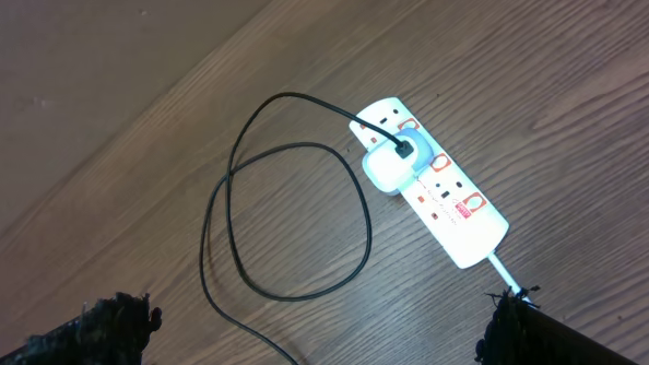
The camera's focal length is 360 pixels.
Say the depth of the spot at pixel (272, 75). Round it. Tell me briefly.
Answer: Its depth is about 50 centimeters.
How much distance lies between the spot at pixel (397, 23) and the spot at pixel (303, 325), point to point? Round it. Tell me briefly.
Answer: Roughly 39 centimeters.
I'd like the distance from the camera to the spot at pixel (242, 165). Round it. Tell me briefly.
Answer: Maybe 49 centimeters.
